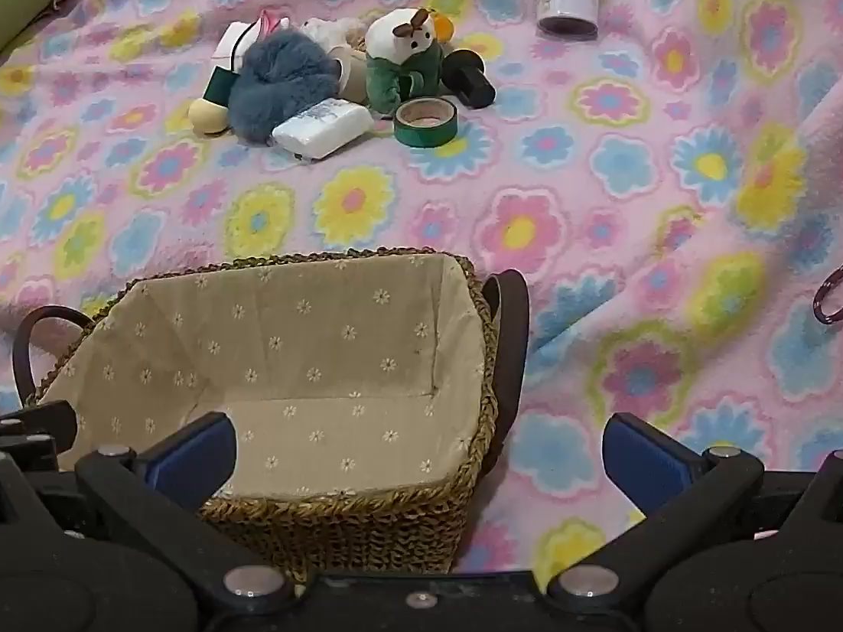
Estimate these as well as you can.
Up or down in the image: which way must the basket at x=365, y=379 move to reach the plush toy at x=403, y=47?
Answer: up
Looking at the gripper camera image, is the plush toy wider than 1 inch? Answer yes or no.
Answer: Yes
